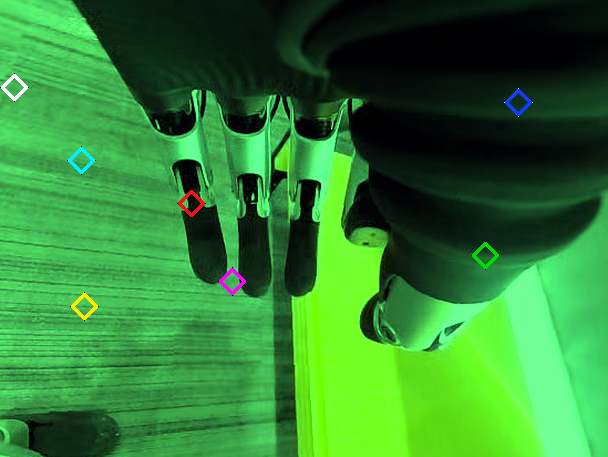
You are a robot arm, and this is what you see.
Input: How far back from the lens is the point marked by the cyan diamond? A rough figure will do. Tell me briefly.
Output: Around 62cm.
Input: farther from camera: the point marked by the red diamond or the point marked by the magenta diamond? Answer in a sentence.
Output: The point marked by the magenta diamond, it's more distant.
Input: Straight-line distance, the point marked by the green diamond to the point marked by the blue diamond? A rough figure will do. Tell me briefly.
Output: roughly 3cm
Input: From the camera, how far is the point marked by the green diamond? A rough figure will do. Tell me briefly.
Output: Roughly 8cm.
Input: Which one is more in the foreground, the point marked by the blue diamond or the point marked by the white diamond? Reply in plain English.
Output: The point marked by the blue diamond, by the look of it.
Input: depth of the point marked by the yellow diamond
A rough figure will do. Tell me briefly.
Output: Approximately 53cm.
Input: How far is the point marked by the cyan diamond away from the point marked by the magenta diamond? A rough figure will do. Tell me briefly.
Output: Around 34cm.
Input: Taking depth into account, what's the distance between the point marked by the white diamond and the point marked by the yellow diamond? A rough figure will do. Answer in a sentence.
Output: I'd say 42cm.
